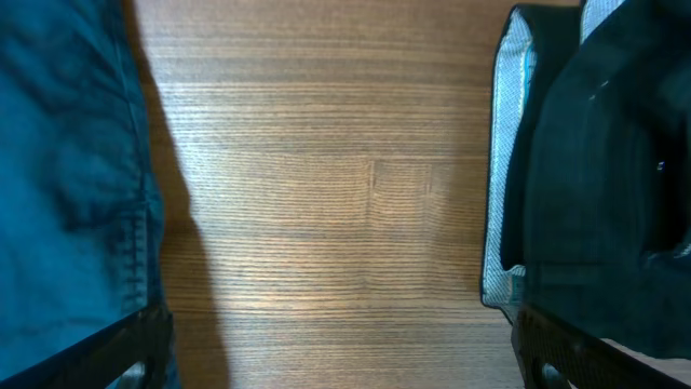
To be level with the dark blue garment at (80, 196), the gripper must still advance 67mm.
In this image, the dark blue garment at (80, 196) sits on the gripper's left.
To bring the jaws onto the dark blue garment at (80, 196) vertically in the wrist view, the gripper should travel 4mm up.
